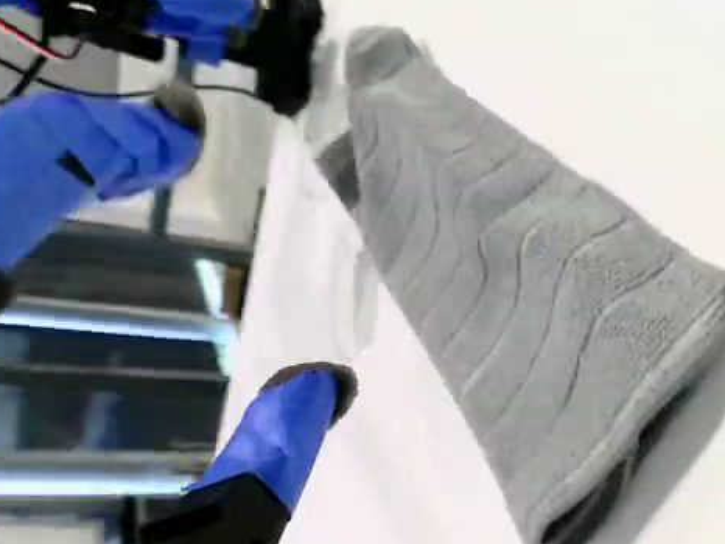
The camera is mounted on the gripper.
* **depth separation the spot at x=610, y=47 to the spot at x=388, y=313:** 130 millimetres
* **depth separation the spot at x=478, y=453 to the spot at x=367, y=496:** 89 millimetres
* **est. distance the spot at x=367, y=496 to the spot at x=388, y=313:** 104 millimetres
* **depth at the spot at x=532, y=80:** 305 millimetres
